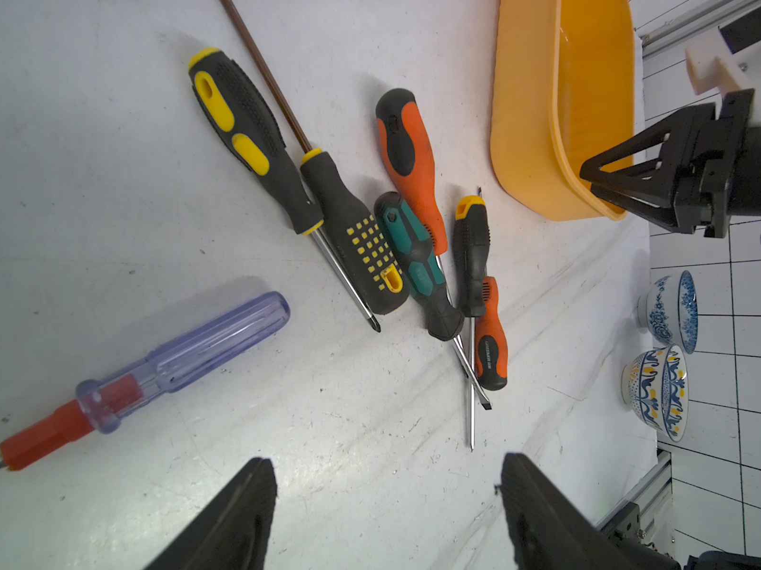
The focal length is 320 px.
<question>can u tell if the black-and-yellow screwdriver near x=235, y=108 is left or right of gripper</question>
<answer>Left</answer>
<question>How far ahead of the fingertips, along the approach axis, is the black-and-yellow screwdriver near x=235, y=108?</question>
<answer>Approximately 93 millimeters</answer>
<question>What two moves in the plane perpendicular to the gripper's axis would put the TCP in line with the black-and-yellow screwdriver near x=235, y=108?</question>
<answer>60 millimeters left / 90 millimeters up</answer>
